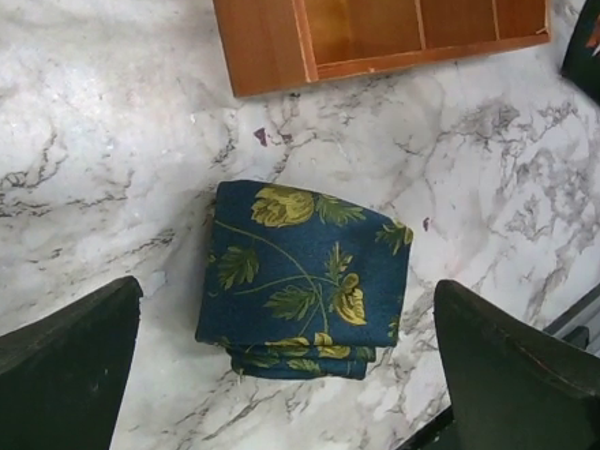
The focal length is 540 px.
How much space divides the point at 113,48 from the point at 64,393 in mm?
148

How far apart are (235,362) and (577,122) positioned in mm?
494

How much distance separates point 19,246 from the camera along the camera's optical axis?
187 millimetres

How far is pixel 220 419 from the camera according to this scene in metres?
0.250

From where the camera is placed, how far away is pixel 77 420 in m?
0.109

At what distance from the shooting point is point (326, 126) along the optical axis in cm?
29.2

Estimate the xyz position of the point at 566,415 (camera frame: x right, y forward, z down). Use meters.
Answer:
(0.037, 0.072, 0.026)

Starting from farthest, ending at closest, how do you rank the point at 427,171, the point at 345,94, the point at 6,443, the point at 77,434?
the point at 427,171, the point at 345,94, the point at 77,434, the point at 6,443

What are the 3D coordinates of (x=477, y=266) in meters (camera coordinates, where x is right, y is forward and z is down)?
(0.140, 0.417, 0.033)

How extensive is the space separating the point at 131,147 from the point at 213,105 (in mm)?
45

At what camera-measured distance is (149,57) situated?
0.218m

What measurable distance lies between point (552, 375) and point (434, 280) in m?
0.298

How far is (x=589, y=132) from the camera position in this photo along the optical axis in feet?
1.918

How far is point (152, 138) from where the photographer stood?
220 mm

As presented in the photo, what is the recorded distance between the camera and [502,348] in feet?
0.314

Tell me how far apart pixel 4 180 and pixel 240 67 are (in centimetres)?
10.8

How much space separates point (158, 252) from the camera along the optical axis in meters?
0.225

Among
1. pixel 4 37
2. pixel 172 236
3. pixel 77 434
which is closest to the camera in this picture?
pixel 77 434

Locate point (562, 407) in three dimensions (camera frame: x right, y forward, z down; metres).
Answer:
(0.037, 0.074, 0.025)

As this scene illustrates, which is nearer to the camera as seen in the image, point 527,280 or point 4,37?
point 4,37

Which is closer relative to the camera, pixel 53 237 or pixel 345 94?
pixel 53 237

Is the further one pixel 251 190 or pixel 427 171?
pixel 427 171

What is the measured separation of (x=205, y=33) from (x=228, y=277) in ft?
0.358
